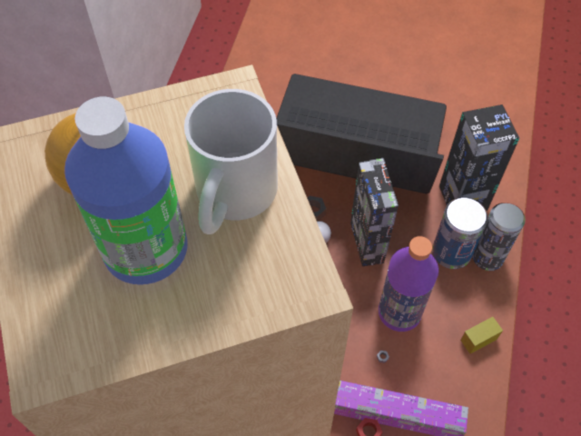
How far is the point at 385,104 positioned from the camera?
137.0 cm

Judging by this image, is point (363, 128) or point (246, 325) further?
point (363, 128)

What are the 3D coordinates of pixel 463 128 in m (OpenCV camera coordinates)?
(0.267, -0.138, 1.122)

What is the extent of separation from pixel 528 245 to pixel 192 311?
184.1 cm

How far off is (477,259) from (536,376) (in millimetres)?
958

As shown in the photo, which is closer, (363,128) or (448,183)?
(448,183)

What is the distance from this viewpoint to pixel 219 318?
54.6cm

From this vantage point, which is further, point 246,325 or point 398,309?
point 398,309

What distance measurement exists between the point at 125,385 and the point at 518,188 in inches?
36.84

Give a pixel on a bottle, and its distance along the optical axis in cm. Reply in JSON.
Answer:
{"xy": [408, 285], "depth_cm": 101.6}

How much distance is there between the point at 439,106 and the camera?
1.367 meters

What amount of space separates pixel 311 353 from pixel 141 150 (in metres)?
0.238

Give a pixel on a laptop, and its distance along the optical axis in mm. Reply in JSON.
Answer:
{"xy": [363, 122], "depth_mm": 1346}

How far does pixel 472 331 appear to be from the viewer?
110.6 centimetres

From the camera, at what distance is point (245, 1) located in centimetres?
275.9

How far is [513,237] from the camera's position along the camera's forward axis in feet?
3.626

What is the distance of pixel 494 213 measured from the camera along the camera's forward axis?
3.613 ft

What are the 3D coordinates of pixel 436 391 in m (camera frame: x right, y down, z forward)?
(0.219, 0.260, 1.094)

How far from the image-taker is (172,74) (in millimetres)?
2566
